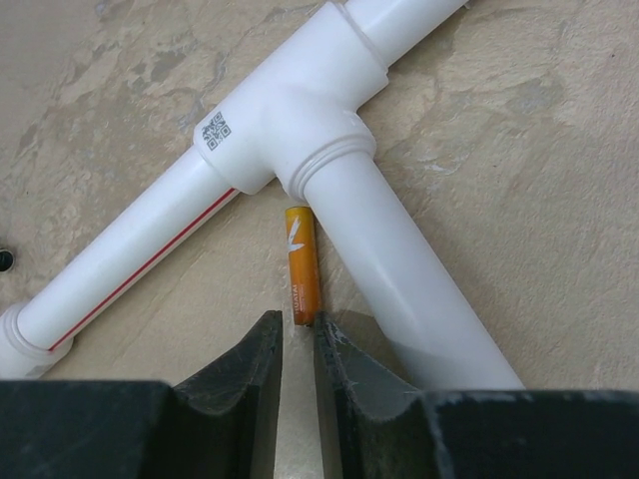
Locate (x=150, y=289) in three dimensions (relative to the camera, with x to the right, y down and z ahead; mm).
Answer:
(-78, 23, 196)

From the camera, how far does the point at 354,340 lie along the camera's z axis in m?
0.152

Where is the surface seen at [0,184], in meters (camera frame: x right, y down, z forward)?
(-0.202, -0.035, 0.265)

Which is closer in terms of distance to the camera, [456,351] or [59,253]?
[456,351]

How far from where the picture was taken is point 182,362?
182 mm

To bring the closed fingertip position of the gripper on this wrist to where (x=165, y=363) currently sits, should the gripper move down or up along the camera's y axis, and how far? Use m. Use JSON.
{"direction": "down", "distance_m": 0.026}

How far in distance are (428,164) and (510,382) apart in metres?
0.074

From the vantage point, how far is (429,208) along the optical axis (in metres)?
0.148

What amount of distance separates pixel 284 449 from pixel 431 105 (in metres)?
0.134

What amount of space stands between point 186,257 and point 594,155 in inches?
6.13

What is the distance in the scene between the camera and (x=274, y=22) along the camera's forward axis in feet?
0.624

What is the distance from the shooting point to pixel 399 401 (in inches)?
2.86

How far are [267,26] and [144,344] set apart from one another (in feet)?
0.502

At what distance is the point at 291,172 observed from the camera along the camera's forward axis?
0.462 ft

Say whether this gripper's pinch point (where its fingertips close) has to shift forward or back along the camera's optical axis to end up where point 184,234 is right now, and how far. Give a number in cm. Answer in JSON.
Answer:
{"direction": "forward", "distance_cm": 2.2}

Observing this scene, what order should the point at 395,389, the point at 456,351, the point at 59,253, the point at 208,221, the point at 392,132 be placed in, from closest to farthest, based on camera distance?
the point at 395,389, the point at 456,351, the point at 392,132, the point at 208,221, the point at 59,253

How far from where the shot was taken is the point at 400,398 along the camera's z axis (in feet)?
0.244

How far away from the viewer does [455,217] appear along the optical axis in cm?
14.4

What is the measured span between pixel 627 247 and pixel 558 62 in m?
0.061

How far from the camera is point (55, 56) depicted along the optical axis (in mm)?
260

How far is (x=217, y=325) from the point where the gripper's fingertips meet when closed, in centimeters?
4.6

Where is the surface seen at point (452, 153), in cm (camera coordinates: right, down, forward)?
(4.5, -2.9, 14.8)

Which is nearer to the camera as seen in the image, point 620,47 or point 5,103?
point 620,47

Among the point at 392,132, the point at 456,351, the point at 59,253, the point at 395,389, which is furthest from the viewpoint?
the point at 59,253

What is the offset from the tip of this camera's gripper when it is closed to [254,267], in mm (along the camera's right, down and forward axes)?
(-18, -17, 26)

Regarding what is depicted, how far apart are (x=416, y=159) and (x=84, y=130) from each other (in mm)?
188
